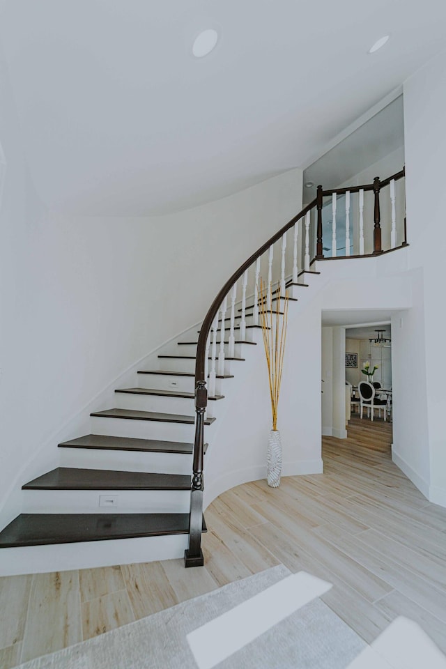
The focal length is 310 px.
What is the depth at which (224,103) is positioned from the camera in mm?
1978

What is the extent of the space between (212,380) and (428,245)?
7.89 feet

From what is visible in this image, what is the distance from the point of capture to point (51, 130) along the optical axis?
154 centimetres

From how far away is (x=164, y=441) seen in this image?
2500 mm

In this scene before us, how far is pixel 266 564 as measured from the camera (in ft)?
6.00

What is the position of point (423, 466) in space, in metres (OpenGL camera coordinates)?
(1.91, -1.26, -2.96)

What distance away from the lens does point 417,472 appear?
10.2 feet

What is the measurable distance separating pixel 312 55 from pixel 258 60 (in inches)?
21.5

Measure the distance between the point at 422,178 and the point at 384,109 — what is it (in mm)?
1511

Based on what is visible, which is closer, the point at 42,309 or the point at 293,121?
the point at 42,309

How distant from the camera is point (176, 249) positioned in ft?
12.5

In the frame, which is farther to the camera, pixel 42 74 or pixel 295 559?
pixel 295 559

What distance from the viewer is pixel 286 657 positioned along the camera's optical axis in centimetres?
127

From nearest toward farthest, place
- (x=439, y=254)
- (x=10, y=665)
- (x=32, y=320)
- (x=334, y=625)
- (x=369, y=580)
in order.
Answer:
(x=10, y=665) → (x=334, y=625) → (x=369, y=580) → (x=32, y=320) → (x=439, y=254)

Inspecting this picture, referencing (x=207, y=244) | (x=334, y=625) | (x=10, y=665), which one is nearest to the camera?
(x=10, y=665)

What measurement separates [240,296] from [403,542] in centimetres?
318

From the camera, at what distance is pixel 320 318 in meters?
3.54

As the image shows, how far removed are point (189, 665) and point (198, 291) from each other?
135 inches

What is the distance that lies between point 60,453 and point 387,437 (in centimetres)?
494

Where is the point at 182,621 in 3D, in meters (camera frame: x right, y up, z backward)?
(-0.18, -1.32, -1.42)

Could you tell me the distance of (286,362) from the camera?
336 centimetres

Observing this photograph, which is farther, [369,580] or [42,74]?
[369,580]

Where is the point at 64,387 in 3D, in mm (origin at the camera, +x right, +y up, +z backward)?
(-1228, -408, -2404)
